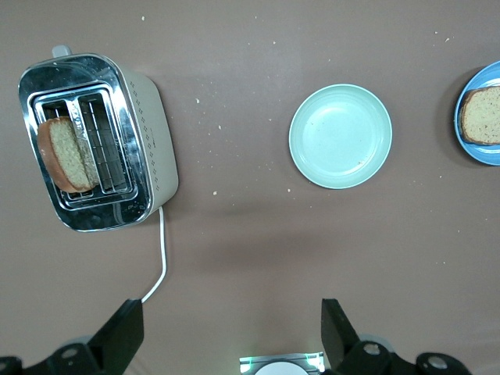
Question: When the gripper slides sideways to push the toaster at 112,103, which side of the gripper trails, left or right, from the camera's view?
Answer: Right

Question: In the picture, is moving to the toaster at 112,103 from the centre a move towards or away from the left edge?
Answer: Towards

